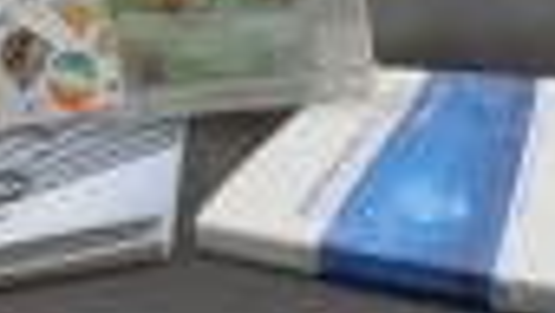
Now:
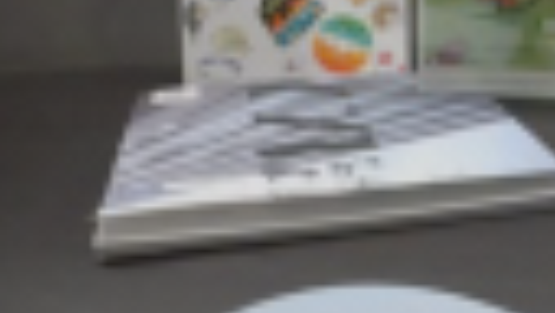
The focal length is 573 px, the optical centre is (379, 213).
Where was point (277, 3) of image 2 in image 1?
[14, 49]
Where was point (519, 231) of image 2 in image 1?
[80, 293]
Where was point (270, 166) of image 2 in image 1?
out of view
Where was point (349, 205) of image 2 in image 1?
out of view
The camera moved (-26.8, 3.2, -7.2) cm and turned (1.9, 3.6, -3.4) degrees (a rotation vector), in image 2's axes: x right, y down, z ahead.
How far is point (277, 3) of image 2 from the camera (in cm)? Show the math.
In image 1: (14, 49)
Lens distortion: too large to triangulate
Estimated depth ~ 49.7 cm
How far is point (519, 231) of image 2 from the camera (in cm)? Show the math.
In image 1: (80, 293)
Lens distortion: too large to triangulate
Estimated depth ~ 34.0 cm
